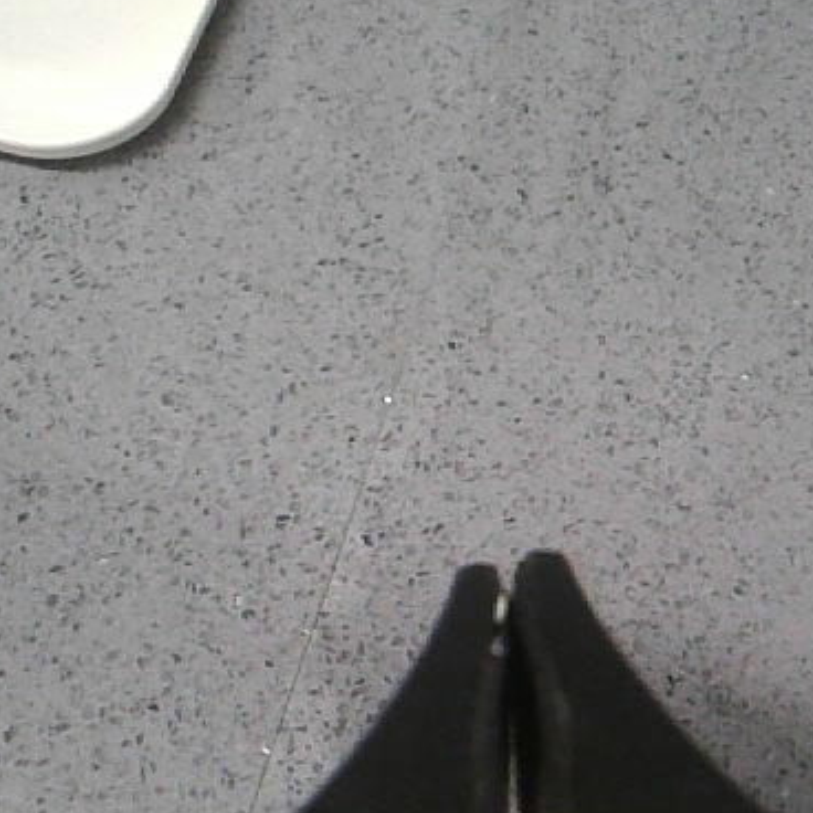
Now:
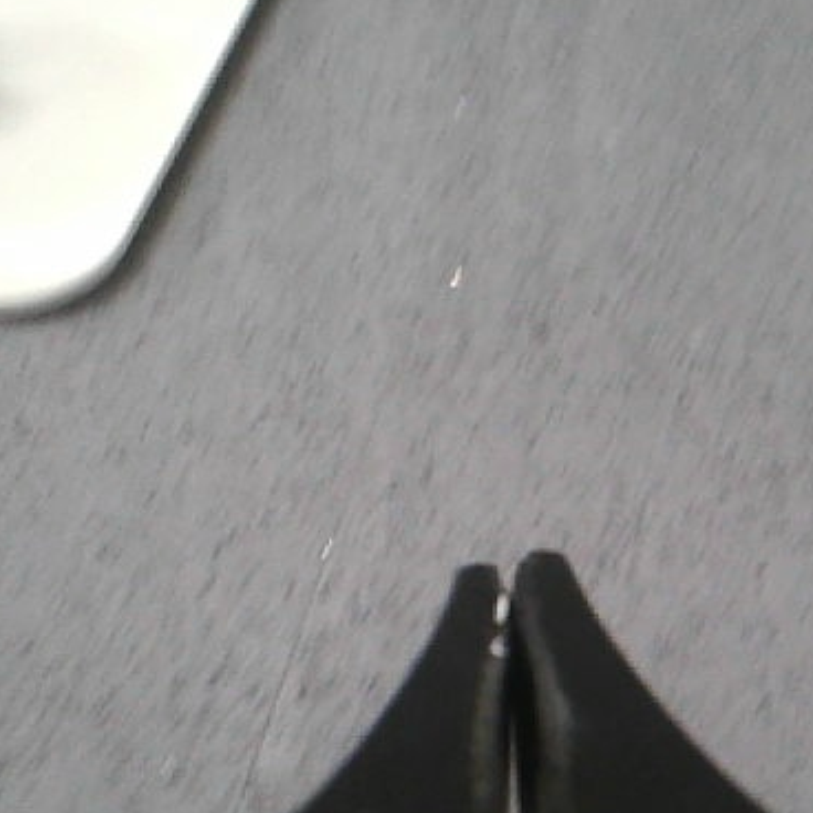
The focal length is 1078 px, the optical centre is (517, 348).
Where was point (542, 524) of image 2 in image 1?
[604, 381]
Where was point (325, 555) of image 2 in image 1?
[387, 405]
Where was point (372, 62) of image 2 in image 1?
out of view
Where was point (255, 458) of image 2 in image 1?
[315, 308]
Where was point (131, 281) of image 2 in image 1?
[181, 124]
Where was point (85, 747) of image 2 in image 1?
[157, 584]
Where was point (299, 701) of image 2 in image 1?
[366, 542]
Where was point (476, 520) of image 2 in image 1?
[538, 373]
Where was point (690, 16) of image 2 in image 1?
out of view
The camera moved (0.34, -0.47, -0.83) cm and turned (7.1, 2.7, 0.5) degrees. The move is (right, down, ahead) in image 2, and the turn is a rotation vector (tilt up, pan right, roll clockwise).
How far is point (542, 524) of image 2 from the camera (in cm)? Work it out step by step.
In image 1: (604, 381)
Lens distortion: small
Without the rotation = (604, 381) rotated by (-7.1, -2.7, -0.5) degrees = (555, 515)
Disparity in x = 555 - 542 = 13 px
Pixels from centre = 555 - 517 = 38 px
Depth = (focal length · move right - pixels from centre · move ahead) / disparity = (1078 · 0.34 - 38 · (-0.83)) / 13 = (366.52 - (-31.54)) / 13 = 398.06 / 13 = 30.6 cm
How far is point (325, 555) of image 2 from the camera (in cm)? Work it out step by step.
In image 1: (387, 405)
Lens distortion: small
Without the rotation = (387, 405) rotated by (-7.1, -2.7, -0.5) degrees = (334, 543)
Disparity in y = 543 - 555 = -12 px
Pixels from centre = 543 - 348 = 195 px
Depth = (focal length · move down - pixels from centre · move ahead) / disparity = (1078 · (-0.47) - 195 · (-0.83)) / (-12) = (-506.66 - (-161.85)) / (-12) = -344.81 / (-12) = 28.7 cm
